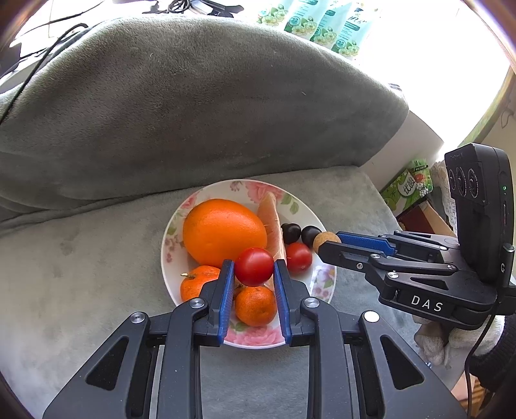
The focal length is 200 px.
To fit around the red cherry tomato, the fingers should spread 2.4 centimetres.
Measured point to point, the flowered white plate located at (318, 280) and the grapefruit wedge located at (272, 219) are 8.3 centimetres apart.
Between the small brown round fruit located at (324, 238) and the red cherry tomato located at (253, 266), the distance is 8.1 centimetres.
Between the green box located at (408, 187) and the big grey cushion backrest located at (193, 106), the distance is 74.2 centimetres.
